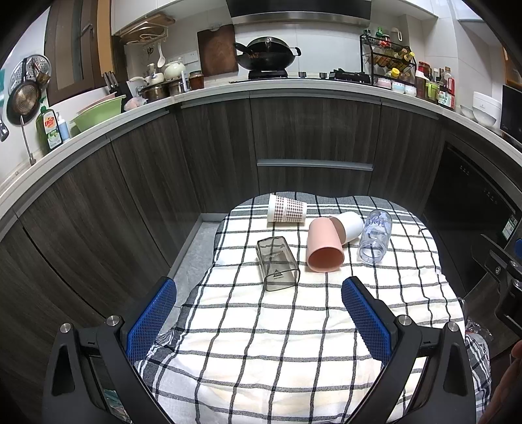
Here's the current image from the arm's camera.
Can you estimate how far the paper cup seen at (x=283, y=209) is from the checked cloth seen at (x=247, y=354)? 327 mm
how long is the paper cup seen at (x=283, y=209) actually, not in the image 94 mm
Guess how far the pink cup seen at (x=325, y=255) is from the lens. 396 mm
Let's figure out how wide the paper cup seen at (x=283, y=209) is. 59 mm
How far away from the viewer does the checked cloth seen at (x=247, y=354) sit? 273 mm
